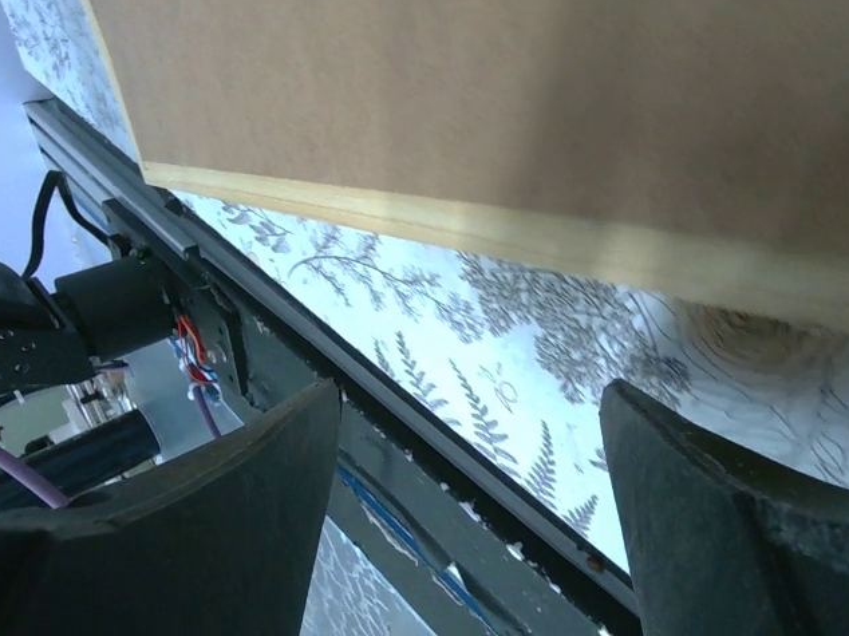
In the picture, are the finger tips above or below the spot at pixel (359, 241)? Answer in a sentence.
In the picture, the finger tips are below the spot at pixel (359, 241).
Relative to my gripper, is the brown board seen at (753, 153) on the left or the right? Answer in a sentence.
For the brown board, it's right.
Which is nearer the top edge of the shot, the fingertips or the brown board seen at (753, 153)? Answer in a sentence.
The brown board seen at (753, 153) is closer to the top edge than the fingertips.
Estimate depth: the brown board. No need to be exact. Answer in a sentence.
That's 10 cm.
